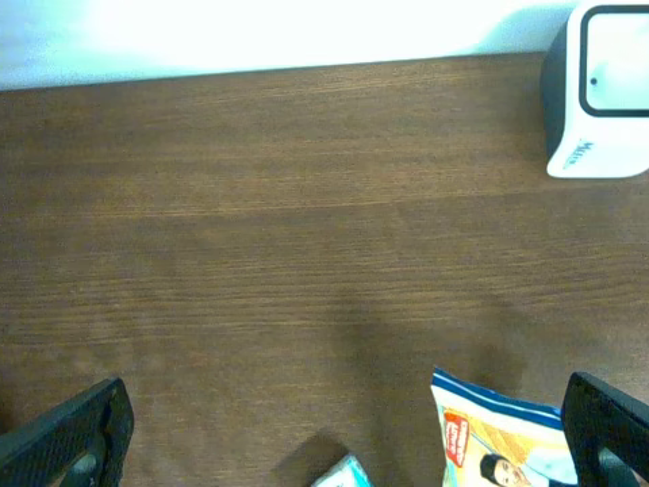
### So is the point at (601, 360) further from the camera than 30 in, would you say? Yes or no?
No.

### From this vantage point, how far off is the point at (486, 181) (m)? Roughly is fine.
Maybe 0.39 m.

